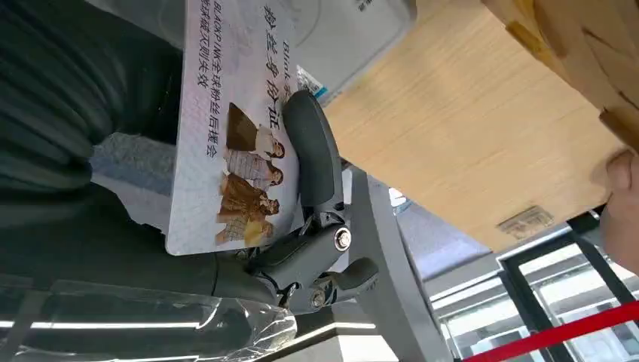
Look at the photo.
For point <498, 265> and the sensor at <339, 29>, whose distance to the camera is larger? Point <498, 265>
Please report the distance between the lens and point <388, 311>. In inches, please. About 44.9 inches
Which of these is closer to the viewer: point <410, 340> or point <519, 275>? Point <410, 340>
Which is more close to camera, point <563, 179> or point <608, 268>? Point <563, 179>
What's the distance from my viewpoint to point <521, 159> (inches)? About 12.6 inches
